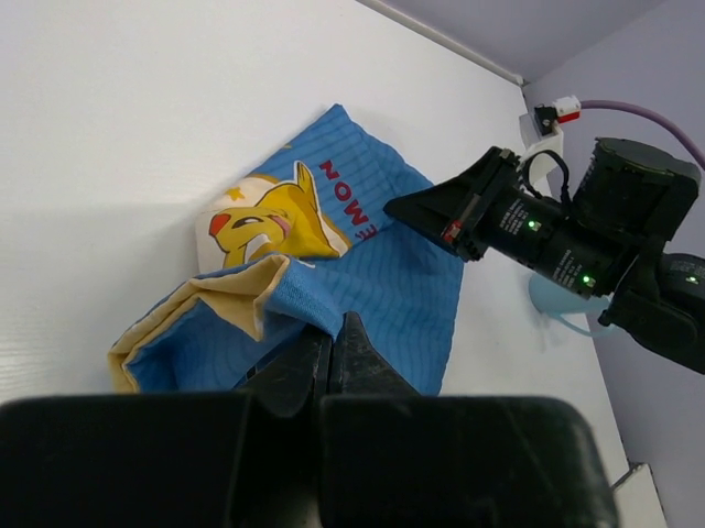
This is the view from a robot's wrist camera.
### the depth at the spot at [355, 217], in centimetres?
about 42.6 centimetres

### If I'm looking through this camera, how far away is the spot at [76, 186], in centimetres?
about 28.3 centimetres

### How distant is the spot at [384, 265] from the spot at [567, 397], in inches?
about 15.0 inches

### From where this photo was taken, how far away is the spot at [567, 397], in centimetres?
about 61.7 centimetres

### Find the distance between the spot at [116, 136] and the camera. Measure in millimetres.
about 308 millimetres

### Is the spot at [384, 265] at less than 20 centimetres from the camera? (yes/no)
no

